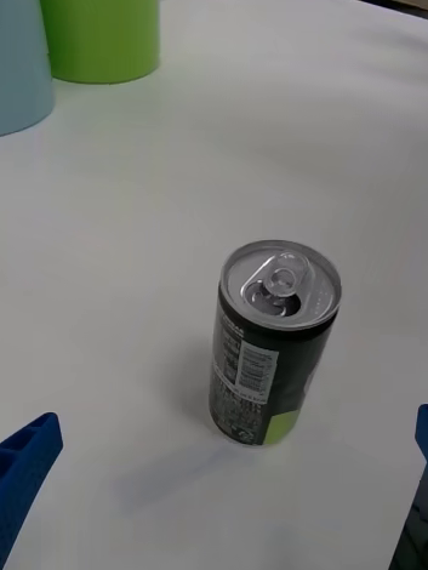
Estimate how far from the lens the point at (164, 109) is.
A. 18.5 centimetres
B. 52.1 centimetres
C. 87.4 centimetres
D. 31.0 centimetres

B.

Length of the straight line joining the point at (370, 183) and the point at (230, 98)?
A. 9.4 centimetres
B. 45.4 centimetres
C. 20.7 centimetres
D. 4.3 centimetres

C.

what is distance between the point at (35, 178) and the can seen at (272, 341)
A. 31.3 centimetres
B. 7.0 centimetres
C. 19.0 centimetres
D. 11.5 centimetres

A.

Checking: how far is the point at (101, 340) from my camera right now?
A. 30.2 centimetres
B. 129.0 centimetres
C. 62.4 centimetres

A.

